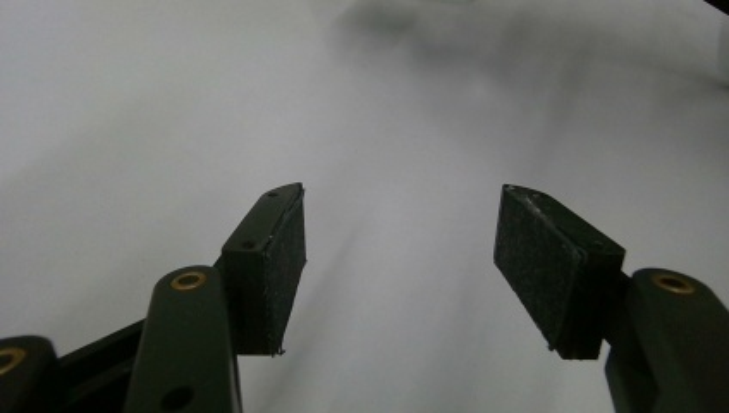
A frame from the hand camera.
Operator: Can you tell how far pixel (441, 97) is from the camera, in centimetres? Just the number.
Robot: 22.4
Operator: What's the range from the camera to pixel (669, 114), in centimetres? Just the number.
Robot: 27.1
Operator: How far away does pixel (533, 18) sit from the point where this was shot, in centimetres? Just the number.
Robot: 28.1
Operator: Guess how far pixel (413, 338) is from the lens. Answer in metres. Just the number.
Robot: 0.160
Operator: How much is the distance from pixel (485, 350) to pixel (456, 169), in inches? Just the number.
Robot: 3.6
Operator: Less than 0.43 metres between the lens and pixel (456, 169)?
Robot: Yes.
